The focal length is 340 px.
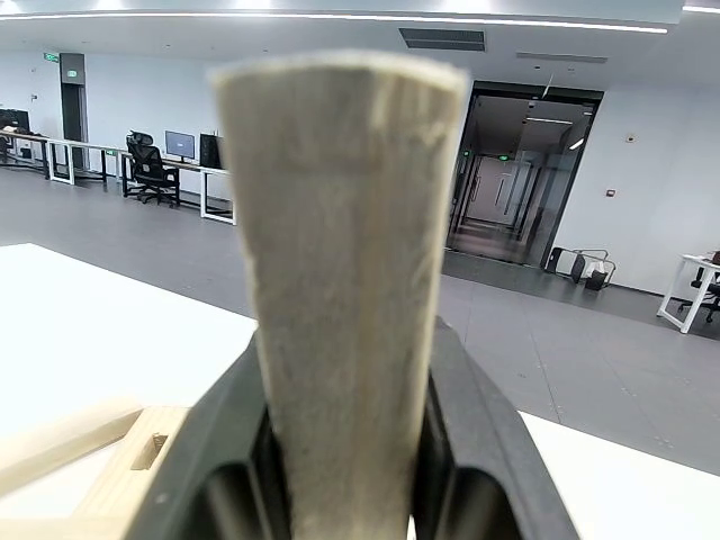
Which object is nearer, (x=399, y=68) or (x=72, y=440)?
(x=399, y=68)

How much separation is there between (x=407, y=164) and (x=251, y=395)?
0.149 feet

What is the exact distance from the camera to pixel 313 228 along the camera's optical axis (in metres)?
0.043

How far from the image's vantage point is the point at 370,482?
0.205ft

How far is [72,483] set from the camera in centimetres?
23.4

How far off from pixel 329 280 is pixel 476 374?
37 mm

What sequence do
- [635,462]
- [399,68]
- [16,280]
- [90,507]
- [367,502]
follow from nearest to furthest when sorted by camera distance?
[399,68], [367,502], [90,507], [635,462], [16,280]

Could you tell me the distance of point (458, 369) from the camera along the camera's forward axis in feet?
0.215

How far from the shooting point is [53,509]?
0.214 meters

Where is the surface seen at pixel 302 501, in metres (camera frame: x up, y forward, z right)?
(-0.039, 0.063, -0.010)

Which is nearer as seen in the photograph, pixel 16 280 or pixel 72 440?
pixel 72 440

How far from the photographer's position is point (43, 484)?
0.229 metres

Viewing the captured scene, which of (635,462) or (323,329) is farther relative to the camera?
(635,462)

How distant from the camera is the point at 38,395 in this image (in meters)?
0.305

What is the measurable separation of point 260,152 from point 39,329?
0.521 meters

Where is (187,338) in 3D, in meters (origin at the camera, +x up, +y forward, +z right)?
(-0.062, 0.444, -0.222)

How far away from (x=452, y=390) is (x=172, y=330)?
18.79 inches

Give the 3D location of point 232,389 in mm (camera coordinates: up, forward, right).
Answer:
(-18, 60, -22)

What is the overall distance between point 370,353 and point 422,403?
0.016m

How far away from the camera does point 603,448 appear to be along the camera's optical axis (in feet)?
1.214

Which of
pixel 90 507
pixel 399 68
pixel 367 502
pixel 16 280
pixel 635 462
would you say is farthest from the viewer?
pixel 16 280

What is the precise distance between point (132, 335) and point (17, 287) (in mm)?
237

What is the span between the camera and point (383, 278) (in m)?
0.046
